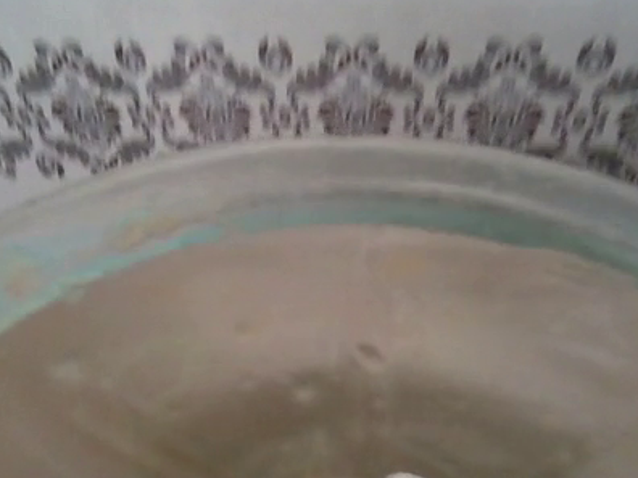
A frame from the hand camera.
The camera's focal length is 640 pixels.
Input: How far away from the viewer does point column 556, row 18 sit?
Output: 22.7 centimetres
Input: How far away from the viewer does point column 419, row 78 sit?
Output: 25.1 centimetres
Input: How far away from the viewer does point column 70, row 65 sit?
Output: 26.7 centimetres
Input: How far away from the viewer does point column 0, row 16 sit?
Output: 25.5 centimetres
